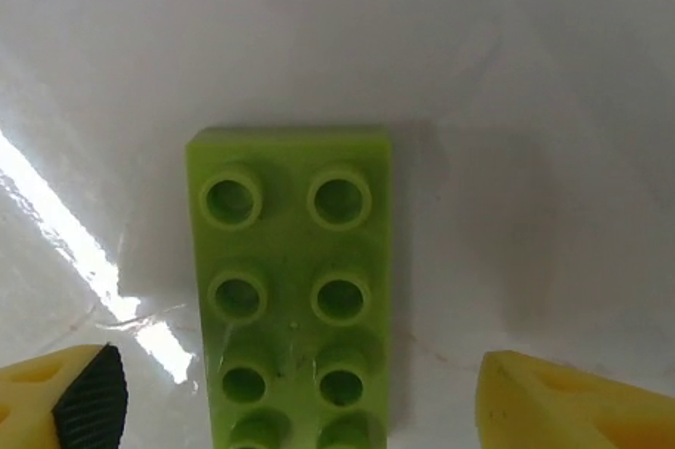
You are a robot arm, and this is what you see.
What horizontal-and-vertical displacement aligns the gripper with the long lime green lego brick at column 291, row 322? Use a full sentence.
Answer:
Relative to where the gripper currently aims, the long lime green lego brick at column 291, row 322 lies 0.1 cm to the left and 0.6 cm up.
Along the approach direction, how far is the long lime green lego brick at column 291, row 322 past the fingertips? Use a full sentence.
Answer:
Projected onto the approach axis, the distance from the fingertips to the long lime green lego brick at column 291, row 322 comes to 0.5 cm.
